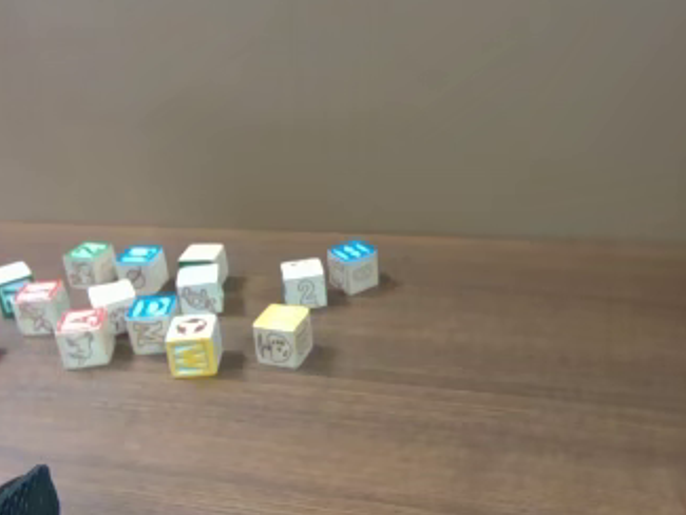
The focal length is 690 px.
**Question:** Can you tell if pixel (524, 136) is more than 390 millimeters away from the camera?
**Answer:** yes

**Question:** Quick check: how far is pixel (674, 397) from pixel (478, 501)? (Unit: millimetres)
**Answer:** The straight-line distance between pixel (674, 397) and pixel (478, 501) is 146 millimeters.

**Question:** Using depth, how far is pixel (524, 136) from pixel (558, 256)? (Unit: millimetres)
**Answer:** Measured in 3D, the distance from pixel (524, 136) to pixel (558, 256) is 107 millimeters.

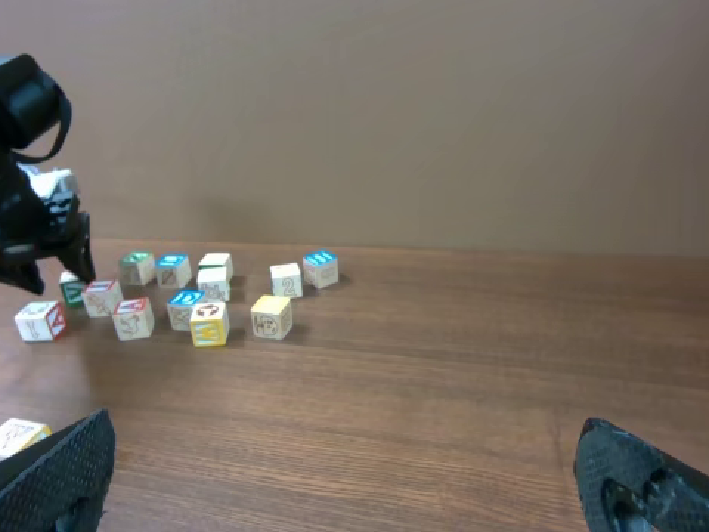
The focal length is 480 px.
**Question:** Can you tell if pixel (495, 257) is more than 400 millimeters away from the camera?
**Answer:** yes

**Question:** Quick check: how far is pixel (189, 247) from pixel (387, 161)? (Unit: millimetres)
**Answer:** The straight-line distance between pixel (189, 247) and pixel (387, 161) is 304 millimeters.

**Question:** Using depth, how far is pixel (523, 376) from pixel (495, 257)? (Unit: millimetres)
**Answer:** Measured in 3D, the distance from pixel (523, 376) to pixel (495, 257) is 233 millimeters.

